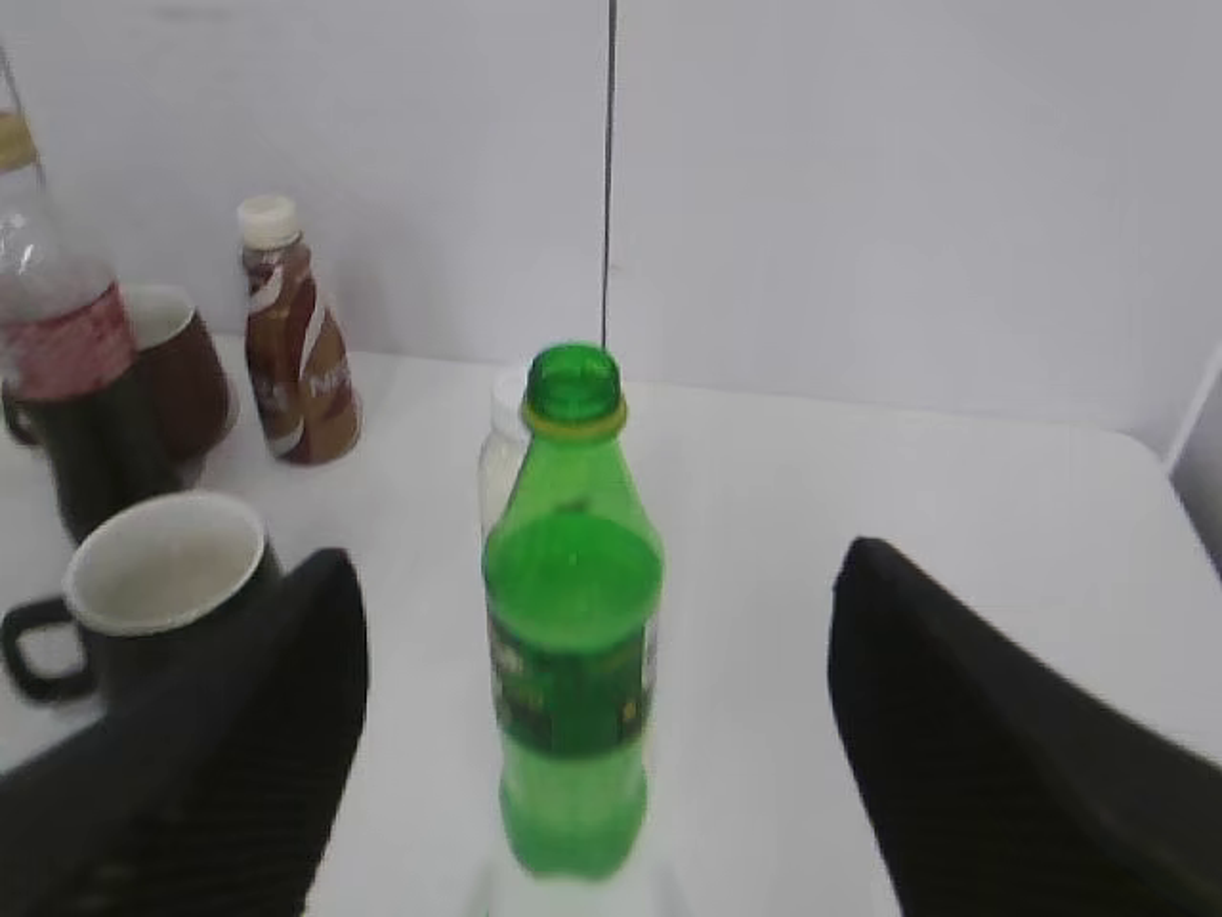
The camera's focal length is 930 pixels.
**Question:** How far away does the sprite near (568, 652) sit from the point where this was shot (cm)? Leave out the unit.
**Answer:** 28

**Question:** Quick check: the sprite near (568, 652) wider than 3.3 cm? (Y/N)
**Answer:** Y.

